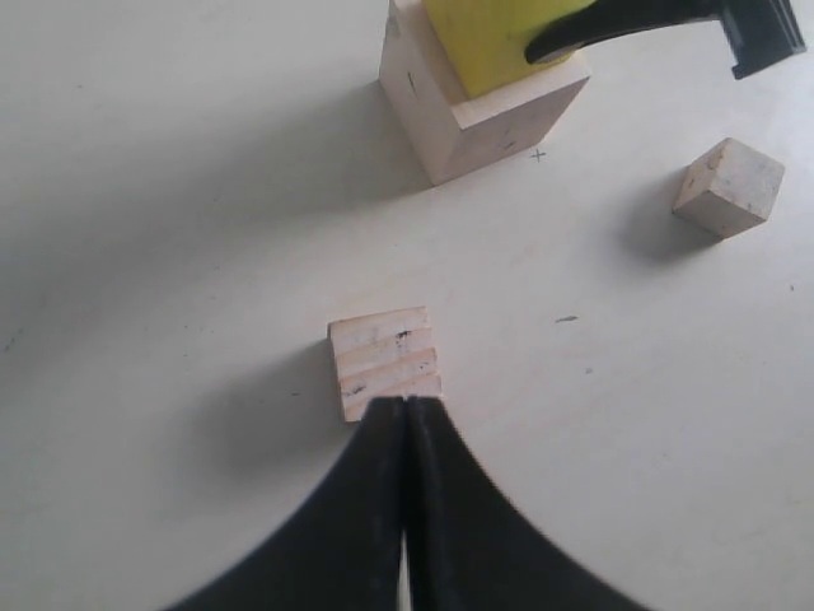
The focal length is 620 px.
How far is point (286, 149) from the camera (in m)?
0.376
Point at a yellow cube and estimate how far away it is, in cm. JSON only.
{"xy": [485, 35], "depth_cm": 26.8}
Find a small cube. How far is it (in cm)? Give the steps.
Location: (730, 187)
Edges: (710, 230), (751, 148)
Size in pixels = sqrt((751 - 710)^2 + (230 - 148)^2) = 92 px
Real size: about 5.3 cm
Distance = focal length * real size / size in pixels = 620 * 5.3 / 92 = 35.7 cm
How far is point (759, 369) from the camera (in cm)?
38.0
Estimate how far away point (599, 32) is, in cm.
25.1
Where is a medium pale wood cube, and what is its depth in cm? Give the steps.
Location: (383, 350)
Edges: (337, 373), (435, 353)
Size in pixels = sqrt((435 - 337)^2 + (373 - 353)^2) = 100 px
Real size: about 4.9 cm
Distance = focal length * real size / size in pixels = 620 * 4.9 / 100 = 30.4 cm
